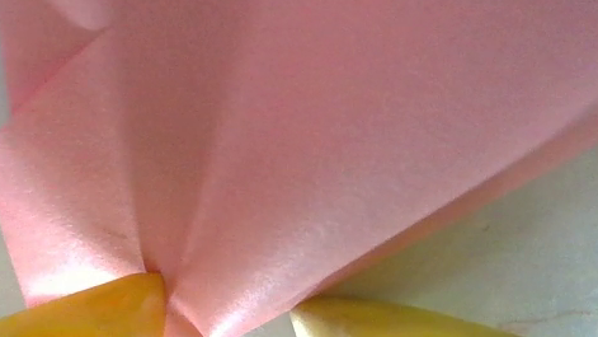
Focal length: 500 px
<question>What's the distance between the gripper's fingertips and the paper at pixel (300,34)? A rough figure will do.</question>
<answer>6 cm</answer>
